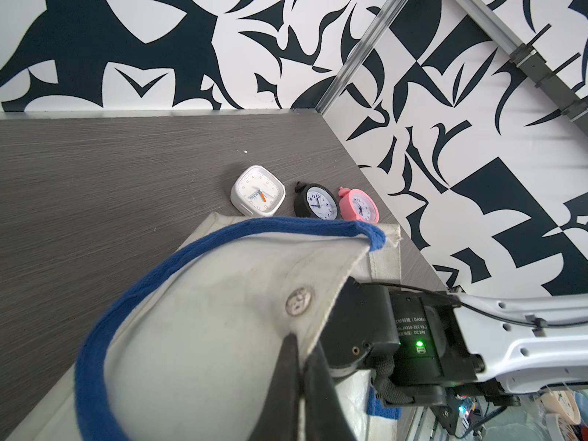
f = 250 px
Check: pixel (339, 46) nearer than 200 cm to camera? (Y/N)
Y

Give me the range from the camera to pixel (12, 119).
35.3 cm

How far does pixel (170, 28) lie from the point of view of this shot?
40.7 cm

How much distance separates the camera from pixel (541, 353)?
19.8 cm

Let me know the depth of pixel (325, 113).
90.7 cm

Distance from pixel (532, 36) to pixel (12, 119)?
95.4 cm

